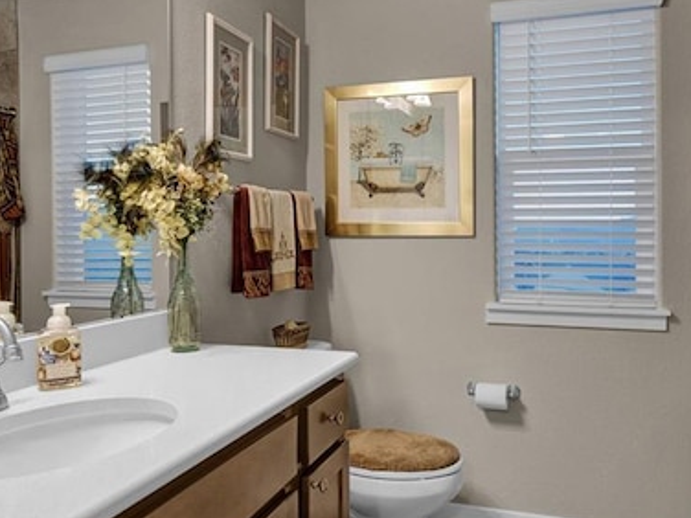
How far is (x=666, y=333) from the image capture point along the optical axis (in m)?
2.35

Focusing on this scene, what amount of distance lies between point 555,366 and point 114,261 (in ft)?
5.64

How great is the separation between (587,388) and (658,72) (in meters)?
1.26

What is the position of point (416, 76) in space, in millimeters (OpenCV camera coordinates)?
(308, -790, 2649)

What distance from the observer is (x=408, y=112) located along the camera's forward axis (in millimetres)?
2659

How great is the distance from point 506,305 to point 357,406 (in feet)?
2.67

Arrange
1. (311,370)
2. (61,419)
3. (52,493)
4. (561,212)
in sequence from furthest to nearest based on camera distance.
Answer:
(561,212), (311,370), (61,419), (52,493)

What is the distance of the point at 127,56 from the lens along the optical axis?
173 centimetres

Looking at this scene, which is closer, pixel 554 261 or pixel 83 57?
pixel 83 57

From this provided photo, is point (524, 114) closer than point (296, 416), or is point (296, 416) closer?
point (296, 416)

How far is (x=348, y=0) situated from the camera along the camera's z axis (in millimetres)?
2749

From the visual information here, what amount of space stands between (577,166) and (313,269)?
1.22 metres

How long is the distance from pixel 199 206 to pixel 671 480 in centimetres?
203

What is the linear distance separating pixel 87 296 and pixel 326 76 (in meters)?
1.60

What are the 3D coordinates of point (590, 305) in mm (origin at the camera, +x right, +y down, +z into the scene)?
(974, 184, 2427)

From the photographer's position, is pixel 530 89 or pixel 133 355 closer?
pixel 133 355

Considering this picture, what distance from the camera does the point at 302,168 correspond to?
2.82 meters

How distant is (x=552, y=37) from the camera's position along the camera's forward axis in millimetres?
2461

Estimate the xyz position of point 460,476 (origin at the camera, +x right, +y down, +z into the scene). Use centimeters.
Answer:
(39, 73, 210)

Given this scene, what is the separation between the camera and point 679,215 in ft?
7.60

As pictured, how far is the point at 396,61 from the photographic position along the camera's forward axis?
2680 mm

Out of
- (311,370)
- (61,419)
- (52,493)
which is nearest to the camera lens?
(52,493)

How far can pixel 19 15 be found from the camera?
4.58 feet
